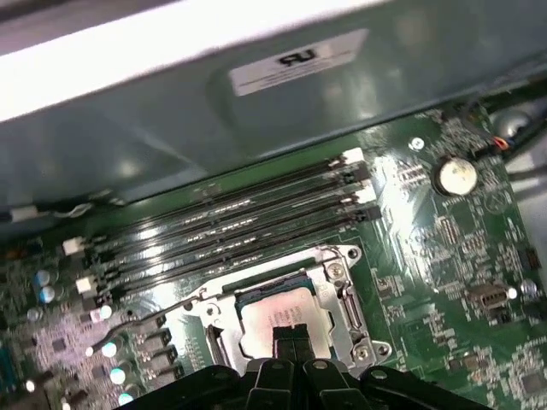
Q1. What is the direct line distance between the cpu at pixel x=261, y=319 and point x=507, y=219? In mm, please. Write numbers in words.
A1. One hundred forty-six millimetres

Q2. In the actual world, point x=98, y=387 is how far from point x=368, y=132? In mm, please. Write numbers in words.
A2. Two hundred four millimetres

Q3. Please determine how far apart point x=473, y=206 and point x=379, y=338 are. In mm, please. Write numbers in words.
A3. Ninety millimetres

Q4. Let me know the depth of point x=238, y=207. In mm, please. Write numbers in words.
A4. One hundred eighty-four millimetres

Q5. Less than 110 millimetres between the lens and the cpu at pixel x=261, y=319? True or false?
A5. False

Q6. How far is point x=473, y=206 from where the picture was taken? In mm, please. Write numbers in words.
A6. One hundred eighty-six millimetres

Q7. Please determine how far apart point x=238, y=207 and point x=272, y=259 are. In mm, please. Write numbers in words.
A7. Thirty-three millimetres

